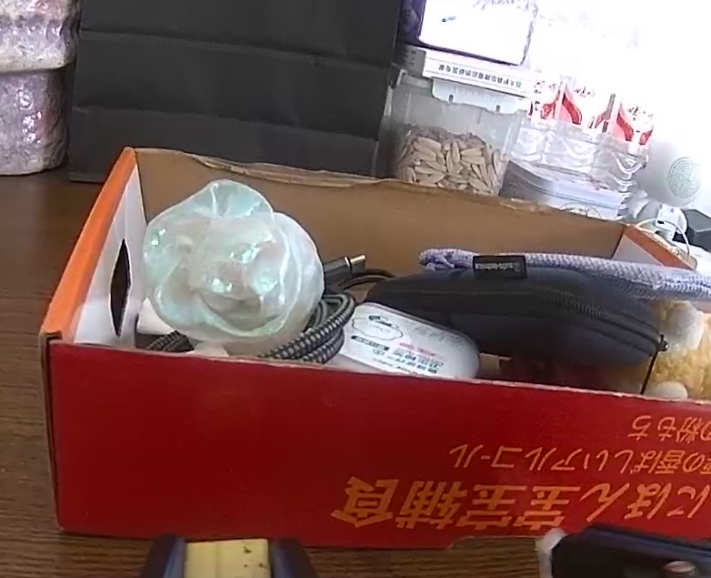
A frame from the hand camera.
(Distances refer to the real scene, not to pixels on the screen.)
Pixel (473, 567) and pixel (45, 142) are 494mm apart.
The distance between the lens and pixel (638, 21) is 679mm.
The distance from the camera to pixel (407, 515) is 208mm.
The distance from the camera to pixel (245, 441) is 183mm.
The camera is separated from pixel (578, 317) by 236mm.
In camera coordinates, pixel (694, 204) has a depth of 788mm.
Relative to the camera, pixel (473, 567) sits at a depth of 218mm.
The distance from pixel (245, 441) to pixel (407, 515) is 61mm.
